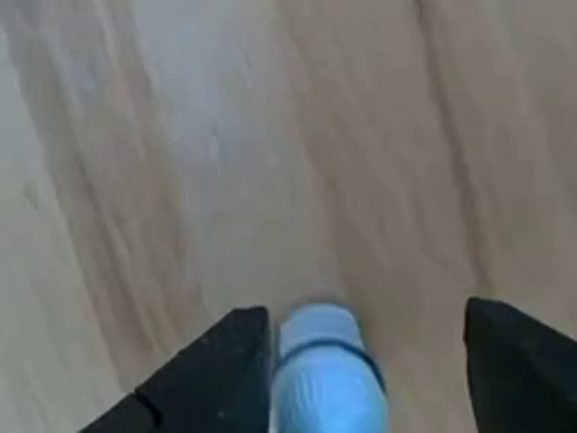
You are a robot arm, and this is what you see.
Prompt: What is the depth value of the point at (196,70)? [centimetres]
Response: 12.1 cm

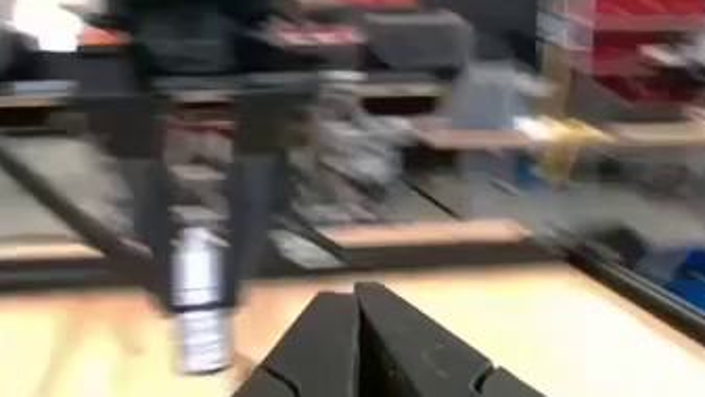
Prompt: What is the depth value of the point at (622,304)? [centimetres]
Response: 70.8 cm

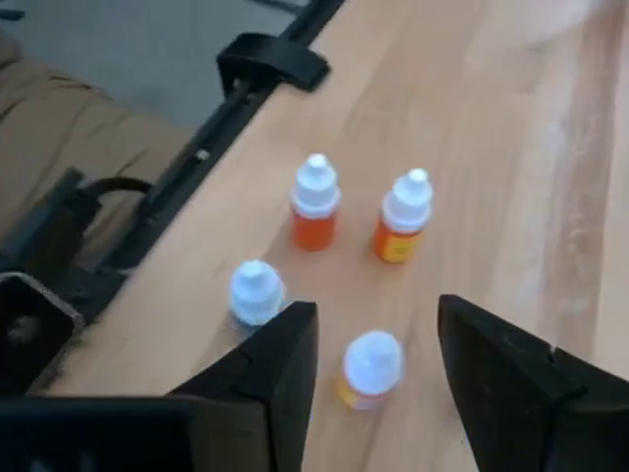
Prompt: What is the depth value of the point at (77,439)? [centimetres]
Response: 3.7 cm

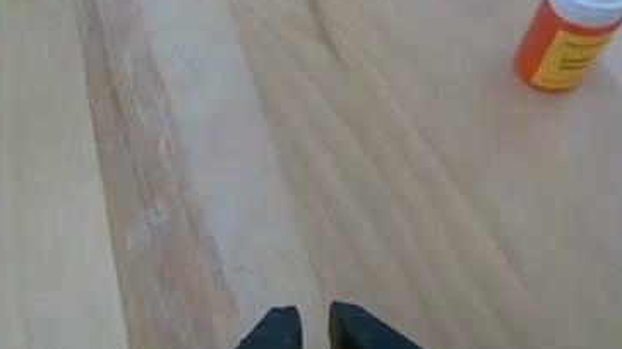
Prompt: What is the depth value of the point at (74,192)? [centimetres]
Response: 13.6 cm

